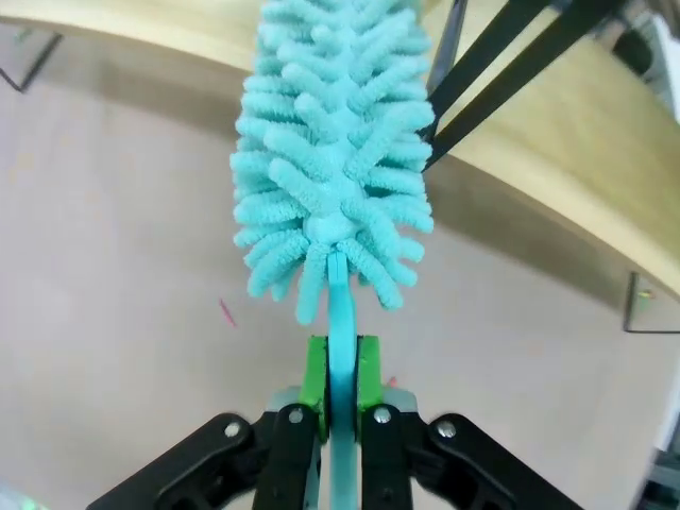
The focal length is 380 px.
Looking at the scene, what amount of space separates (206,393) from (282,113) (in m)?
0.28

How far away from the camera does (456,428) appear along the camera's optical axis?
92mm

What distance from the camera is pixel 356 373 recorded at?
124 mm

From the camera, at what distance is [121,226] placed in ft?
1.04

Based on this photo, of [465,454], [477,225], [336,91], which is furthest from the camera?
[477,225]

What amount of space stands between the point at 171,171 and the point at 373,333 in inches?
9.49

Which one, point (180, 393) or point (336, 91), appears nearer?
point (336, 91)

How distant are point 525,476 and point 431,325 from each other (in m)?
0.29

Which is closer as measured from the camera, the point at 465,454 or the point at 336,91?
the point at 465,454

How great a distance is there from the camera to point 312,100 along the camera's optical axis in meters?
0.11

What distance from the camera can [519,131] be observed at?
0.714ft

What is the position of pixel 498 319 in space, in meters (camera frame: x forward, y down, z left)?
(0.374, 0.059, -0.164)

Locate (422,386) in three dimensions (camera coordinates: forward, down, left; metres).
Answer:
(0.353, 0.119, -0.078)

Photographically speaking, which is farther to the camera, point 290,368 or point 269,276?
point 290,368

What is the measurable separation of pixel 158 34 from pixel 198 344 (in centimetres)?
25.0

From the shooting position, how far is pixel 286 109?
0.393 ft

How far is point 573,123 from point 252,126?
230mm

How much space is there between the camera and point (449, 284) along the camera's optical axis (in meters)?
0.37

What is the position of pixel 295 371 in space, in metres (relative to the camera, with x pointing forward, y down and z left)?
(0.333, 0.097, 0.040)

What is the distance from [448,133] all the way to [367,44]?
7.0 cm

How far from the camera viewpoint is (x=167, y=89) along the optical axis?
1.106 feet

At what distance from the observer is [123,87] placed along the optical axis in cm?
32.9

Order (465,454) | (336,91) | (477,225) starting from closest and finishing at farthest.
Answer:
(465,454), (336,91), (477,225)
